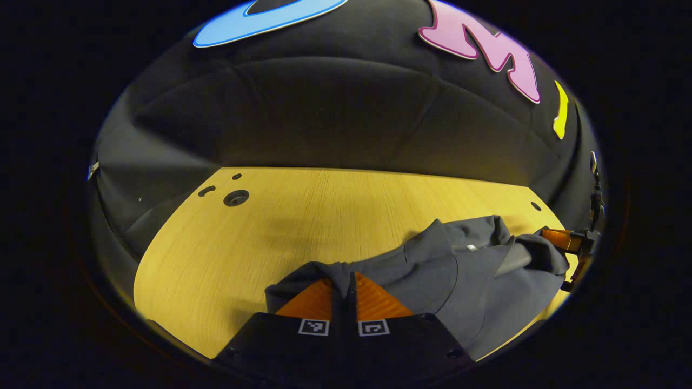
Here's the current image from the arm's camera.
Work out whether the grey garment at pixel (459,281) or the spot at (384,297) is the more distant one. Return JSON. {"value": "grey garment at pixel (459,281)"}
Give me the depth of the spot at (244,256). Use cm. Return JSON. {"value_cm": 19.0}
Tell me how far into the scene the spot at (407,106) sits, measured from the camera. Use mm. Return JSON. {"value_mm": 247}
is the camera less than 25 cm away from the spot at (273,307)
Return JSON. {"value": true}
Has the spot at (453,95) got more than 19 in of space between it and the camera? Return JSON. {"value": false}
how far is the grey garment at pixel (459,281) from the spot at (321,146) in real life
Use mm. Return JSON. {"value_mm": 350}
